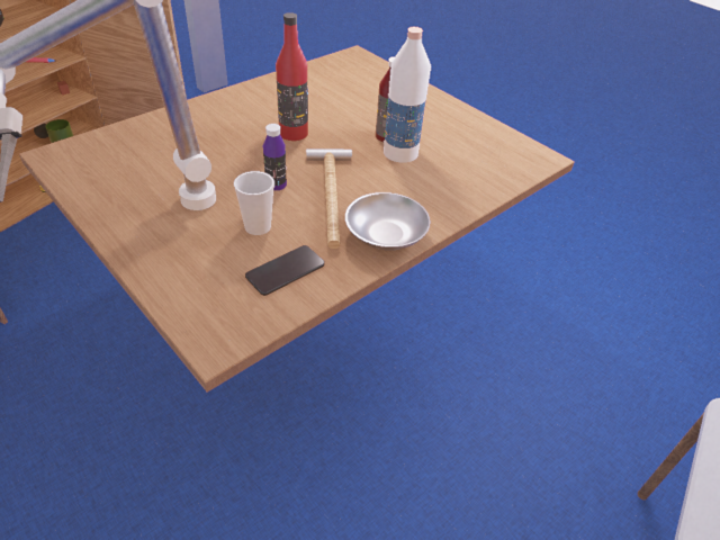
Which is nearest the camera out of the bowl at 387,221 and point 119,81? It's the bowl at 387,221.
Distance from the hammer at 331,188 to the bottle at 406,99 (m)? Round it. I'd say 0.3 meters.
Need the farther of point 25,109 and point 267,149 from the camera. The more distant is point 25,109.
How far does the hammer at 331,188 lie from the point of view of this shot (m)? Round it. I'd estimate 1.3 meters.
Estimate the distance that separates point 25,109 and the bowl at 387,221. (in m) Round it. 1.8 meters
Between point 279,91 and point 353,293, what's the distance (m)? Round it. Best guess: 0.6 meters.
